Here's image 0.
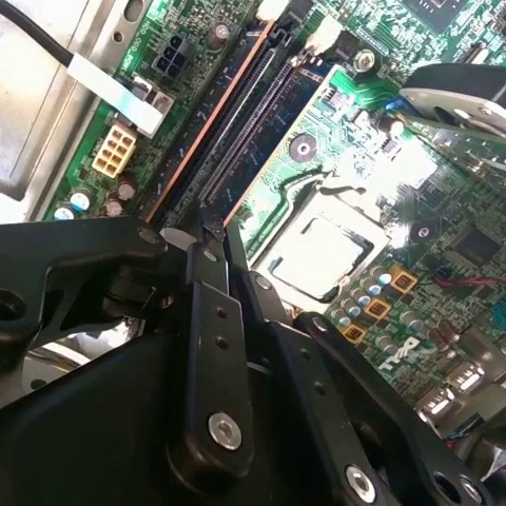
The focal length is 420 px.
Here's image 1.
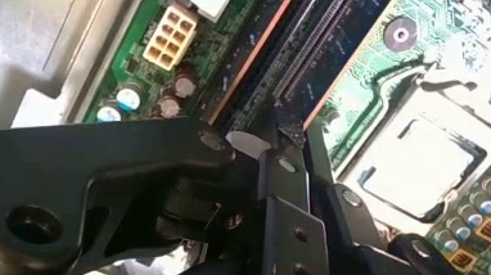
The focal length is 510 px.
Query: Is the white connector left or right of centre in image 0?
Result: Left.
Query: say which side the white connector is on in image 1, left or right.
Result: Left.
